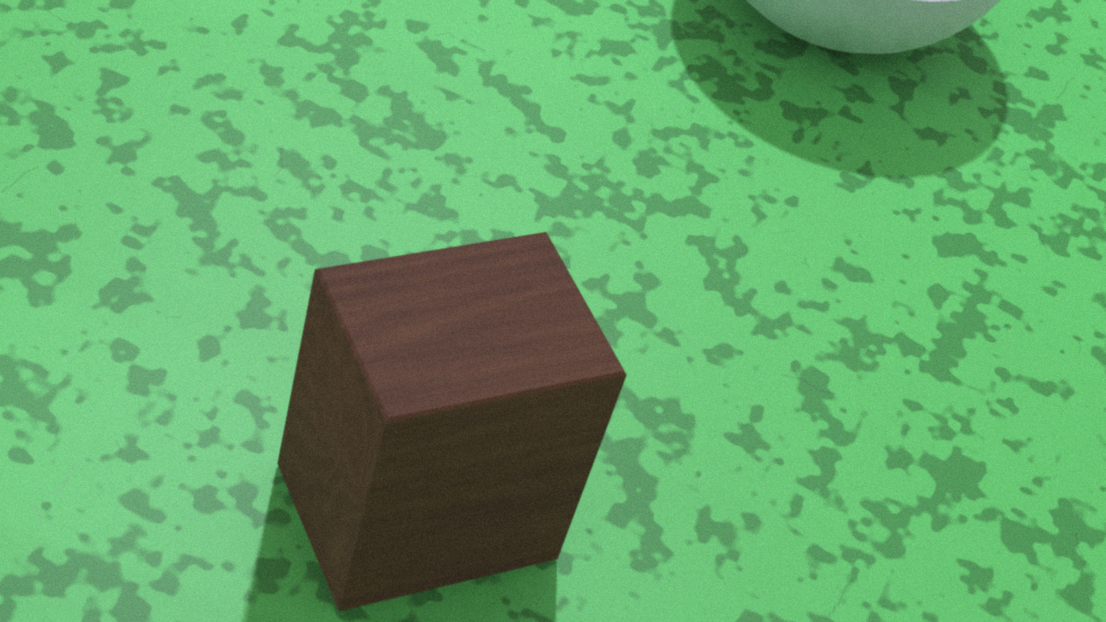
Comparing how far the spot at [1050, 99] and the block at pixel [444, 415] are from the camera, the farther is the spot at [1050, 99].
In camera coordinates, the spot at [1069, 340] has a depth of 453 millimeters.
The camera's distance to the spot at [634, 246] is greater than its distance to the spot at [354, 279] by 102 millimeters.
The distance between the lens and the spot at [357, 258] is 421 millimeters.
